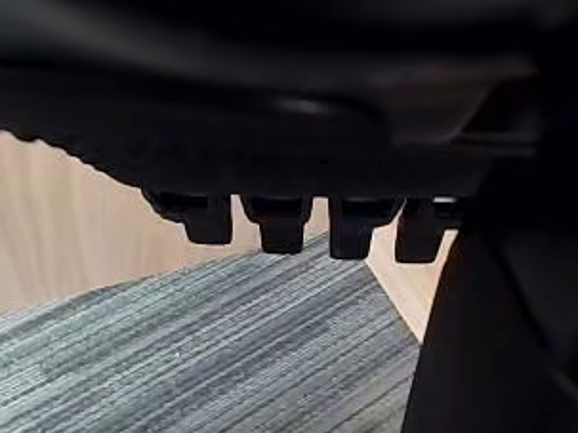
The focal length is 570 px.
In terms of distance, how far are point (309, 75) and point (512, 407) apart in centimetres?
3.5

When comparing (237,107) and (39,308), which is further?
(39,308)

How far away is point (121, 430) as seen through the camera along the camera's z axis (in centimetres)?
54.1

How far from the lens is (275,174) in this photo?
0.065m

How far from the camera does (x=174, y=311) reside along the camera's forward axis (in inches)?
23.69

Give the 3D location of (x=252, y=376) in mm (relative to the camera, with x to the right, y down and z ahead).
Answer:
(-40, 171, 588)

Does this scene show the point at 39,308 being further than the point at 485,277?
Yes

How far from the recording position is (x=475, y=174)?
58mm

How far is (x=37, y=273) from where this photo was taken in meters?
0.460

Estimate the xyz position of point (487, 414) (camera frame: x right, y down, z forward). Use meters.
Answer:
(0.020, 0.019, 0.053)

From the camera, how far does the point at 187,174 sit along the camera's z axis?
68 millimetres

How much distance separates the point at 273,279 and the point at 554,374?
1.958ft

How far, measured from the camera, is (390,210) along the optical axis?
0.098 m

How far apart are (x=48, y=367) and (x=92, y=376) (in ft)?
0.137

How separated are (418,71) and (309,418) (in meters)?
0.580

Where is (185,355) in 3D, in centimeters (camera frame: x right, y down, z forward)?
(-10.9, 14.6, 58.4)

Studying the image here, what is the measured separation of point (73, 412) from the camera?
540 mm

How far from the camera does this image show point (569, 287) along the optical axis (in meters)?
0.048

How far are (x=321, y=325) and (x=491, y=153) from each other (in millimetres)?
588
